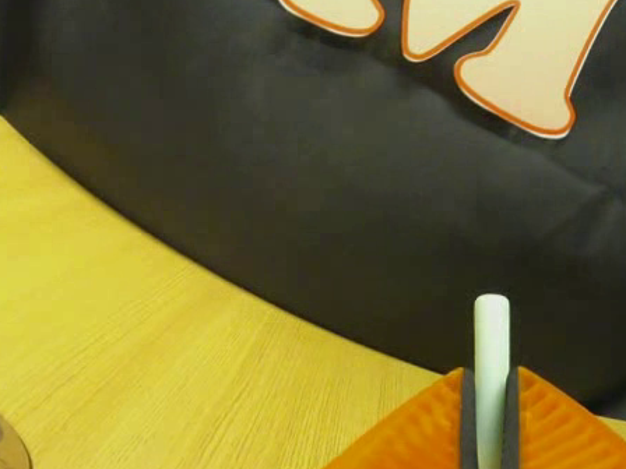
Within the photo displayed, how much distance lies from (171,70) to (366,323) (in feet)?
1.295

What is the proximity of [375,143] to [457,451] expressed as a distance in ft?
1.295

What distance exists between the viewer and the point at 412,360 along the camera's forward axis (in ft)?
1.780

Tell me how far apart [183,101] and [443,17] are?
0.971ft

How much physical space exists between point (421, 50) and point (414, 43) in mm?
11

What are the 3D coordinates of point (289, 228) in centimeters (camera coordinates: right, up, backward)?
(-2.6, 0.7, -49.7)

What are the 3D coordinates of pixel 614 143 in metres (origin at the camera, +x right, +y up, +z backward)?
(0.331, 0.116, -0.406)

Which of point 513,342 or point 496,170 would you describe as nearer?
point 496,170

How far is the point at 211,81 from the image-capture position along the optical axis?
45.3 centimetres

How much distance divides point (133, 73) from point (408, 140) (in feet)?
1.094

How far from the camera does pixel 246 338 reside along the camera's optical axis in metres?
0.482

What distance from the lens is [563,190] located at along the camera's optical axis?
434 millimetres

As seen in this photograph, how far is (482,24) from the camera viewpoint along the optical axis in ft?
1.264

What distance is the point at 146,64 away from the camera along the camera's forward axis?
458 mm

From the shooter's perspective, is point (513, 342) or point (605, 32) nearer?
point (605, 32)

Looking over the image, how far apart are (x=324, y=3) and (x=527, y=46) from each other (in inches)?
8.70

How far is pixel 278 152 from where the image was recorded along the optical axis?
1.537 ft

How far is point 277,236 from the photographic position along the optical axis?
50.3 centimetres

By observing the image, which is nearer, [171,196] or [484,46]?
[484,46]

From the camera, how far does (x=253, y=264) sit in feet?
1.712

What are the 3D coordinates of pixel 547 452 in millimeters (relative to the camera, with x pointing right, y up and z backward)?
(48, -61, -84)
